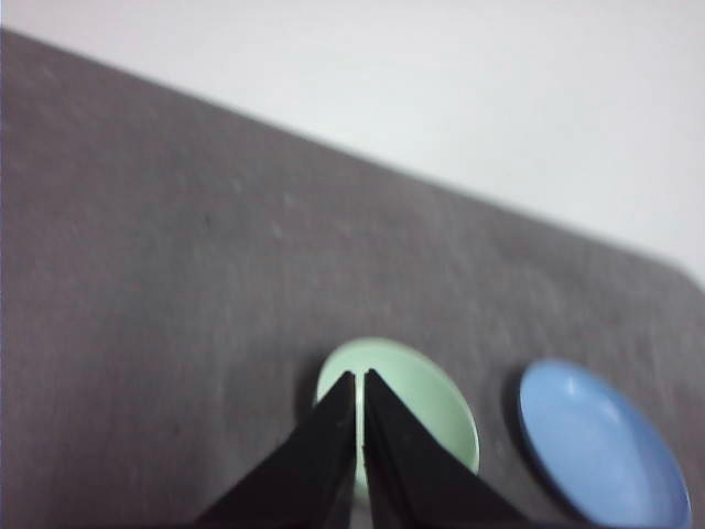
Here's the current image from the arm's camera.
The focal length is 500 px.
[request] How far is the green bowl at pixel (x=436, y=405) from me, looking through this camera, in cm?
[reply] about 42.0 centimeters
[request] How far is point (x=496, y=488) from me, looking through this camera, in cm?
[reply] about 43.8 centimeters
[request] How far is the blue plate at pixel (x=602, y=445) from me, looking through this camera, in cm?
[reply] about 54.3 centimeters
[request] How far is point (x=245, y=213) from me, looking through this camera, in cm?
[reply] about 55.9 centimeters
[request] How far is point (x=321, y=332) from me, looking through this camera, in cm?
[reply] about 47.9 centimeters
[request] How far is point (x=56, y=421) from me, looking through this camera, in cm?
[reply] about 31.9 centimeters
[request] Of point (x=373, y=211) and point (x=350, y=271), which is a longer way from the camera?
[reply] point (x=373, y=211)
